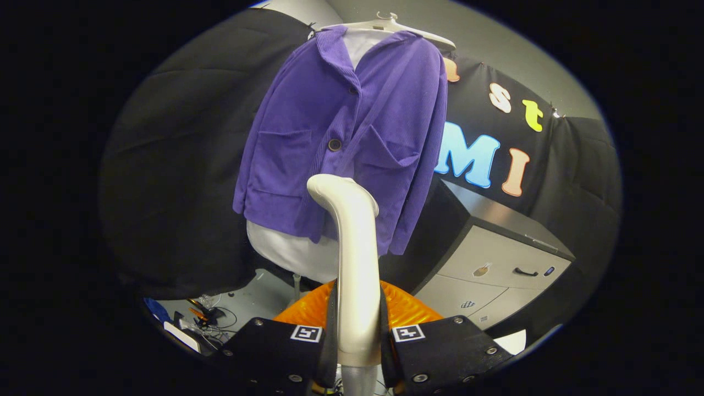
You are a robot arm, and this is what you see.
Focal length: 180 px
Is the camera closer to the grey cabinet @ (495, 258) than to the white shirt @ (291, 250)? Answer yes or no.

Yes

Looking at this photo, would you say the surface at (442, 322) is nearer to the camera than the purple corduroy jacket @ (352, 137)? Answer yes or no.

Yes

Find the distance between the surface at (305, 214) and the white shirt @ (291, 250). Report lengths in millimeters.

Approximately 118 millimeters

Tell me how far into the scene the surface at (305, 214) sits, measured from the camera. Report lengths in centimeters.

Approximately 31.7 centimeters

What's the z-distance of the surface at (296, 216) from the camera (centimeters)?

Approximately 32.9 centimeters

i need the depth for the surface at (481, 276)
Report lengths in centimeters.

Approximately 29.2 centimeters

